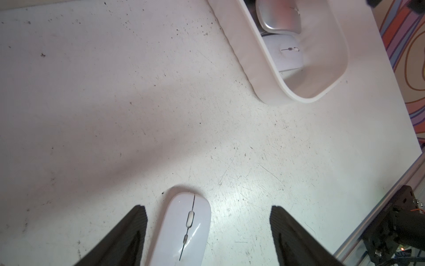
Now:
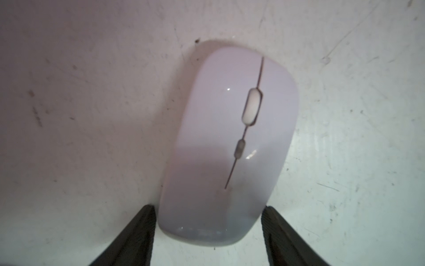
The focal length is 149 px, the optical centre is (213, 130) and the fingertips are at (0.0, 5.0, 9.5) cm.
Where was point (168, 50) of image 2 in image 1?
[150, 201]
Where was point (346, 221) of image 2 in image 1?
[258, 260]
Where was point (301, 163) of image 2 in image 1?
[223, 233]
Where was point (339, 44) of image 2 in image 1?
[223, 176]
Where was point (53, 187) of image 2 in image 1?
out of view
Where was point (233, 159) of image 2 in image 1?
[183, 244]
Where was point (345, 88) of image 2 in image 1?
[232, 192]
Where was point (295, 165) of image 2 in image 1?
[220, 236]
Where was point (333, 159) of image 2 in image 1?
[238, 226]
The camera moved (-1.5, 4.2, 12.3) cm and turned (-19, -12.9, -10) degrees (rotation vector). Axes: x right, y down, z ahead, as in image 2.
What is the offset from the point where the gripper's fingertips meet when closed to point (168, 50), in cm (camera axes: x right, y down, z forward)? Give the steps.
In image 1: (150, 201)
Lens distortion: small, but non-square pixels can throw off triangulation
Depth by eye ≈ 7.7 cm
Right of the camera ≈ -2.3 cm
Down from the camera ≈ -3.9 cm
From the fingertips = (right, down, depth) - fingertips = (-2.3, -3.9, 7.7) - (0.0, 5.0, 9.5) = (-2.3, -8.9, -1.8) cm
Would the fingertips close on that exact spot? no
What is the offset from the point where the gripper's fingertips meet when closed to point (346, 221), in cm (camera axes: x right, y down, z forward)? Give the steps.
In image 1: (258, 260)
Lens distortion: small
With the camera's turn undone = (258, 260) rotated by (19, 12.9, 10) degrees = (267, 203)
Disparity in x = 267 - 346 = -79 px
Pixels from centre = 267 - 213 = 54 px
Depth = (focal length × move right - pixels from centre × move ahead) / disparity = (149 × (-1.5) - 54 × 12.3) / (-79) = (-223.5 - 664.2) / (-79) = -887.7 / (-79) = 11.2 cm
Right of the camera ≈ 10.1 cm
Down from the camera ≈ 6.5 cm
From the fingertips = (right, down, depth) - fingertips = (10.1, 6.5, 11.2) - (0.0, 5.0, 9.5) = (10.1, 1.5, 1.7) cm
Would the fingertips close on that exact spot? no
